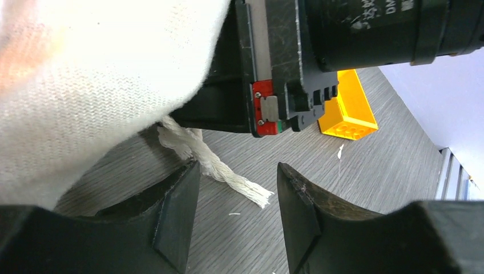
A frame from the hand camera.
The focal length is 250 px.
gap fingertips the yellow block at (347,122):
17 centimetres
